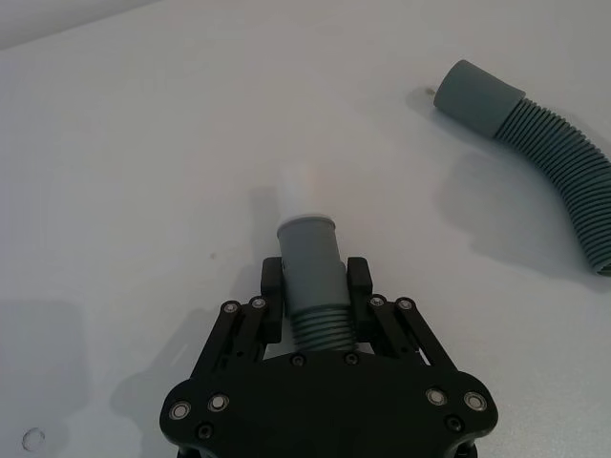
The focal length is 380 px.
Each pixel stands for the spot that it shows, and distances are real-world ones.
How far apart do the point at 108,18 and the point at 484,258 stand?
28.5 centimetres

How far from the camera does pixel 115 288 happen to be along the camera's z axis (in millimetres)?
165

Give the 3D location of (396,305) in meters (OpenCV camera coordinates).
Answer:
(0.036, 0.030, 0.148)

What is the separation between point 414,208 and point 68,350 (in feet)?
0.57

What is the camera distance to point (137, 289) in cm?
16.5

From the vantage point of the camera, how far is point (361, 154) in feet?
0.69

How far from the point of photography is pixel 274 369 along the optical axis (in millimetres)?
111

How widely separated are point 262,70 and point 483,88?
132 millimetres

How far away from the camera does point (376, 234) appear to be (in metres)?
0.19

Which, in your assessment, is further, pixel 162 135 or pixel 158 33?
pixel 158 33

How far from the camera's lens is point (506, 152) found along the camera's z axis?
22.7cm

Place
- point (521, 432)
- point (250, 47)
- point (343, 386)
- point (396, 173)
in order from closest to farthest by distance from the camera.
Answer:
point (343, 386) < point (521, 432) < point (396, 173) < point (250, 47)

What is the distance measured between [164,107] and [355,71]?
0.12 metres

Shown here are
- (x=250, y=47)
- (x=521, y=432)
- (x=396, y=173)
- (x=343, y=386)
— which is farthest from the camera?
(x=250, y=47)

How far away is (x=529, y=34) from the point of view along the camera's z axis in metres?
0.29

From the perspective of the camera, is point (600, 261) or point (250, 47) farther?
point (250, 47)

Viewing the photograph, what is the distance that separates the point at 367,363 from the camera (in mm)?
112

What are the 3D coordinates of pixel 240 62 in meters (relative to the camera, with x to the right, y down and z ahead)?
(-0.041, -0.108, 0.240)

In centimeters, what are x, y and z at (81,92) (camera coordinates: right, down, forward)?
(-13.2, -8.2, 22.0)

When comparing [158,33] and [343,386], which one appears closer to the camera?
[343,386]

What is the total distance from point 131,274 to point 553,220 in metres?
0.22

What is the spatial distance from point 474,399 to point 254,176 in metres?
0.14

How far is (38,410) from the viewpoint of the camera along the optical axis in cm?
14.1
